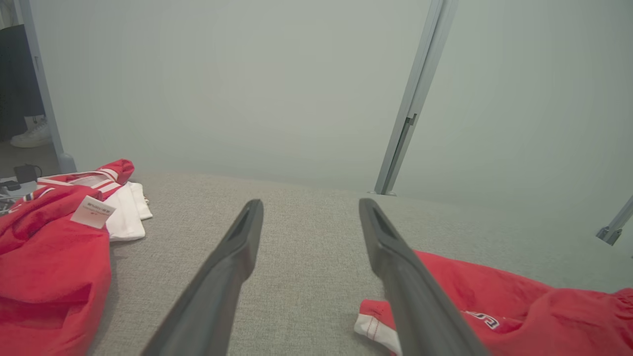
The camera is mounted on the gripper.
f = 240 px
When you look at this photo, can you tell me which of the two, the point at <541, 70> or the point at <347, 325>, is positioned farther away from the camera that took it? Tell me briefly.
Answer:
The point at <541, 70> sits farther back.
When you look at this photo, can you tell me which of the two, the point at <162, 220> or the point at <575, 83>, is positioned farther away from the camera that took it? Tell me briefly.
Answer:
The point at <575, 83> sits farther back.
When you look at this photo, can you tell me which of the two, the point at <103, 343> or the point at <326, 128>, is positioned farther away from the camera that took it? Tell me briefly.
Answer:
The point at <326, 128> sits farther back.
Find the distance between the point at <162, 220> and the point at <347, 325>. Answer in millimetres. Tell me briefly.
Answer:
About 250 millimetres, straight-line.
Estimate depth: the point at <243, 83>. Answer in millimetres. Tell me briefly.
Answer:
Looks like 624 millimetres.
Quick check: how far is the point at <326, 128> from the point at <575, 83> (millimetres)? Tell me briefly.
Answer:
They're about 753 millimetres apart.
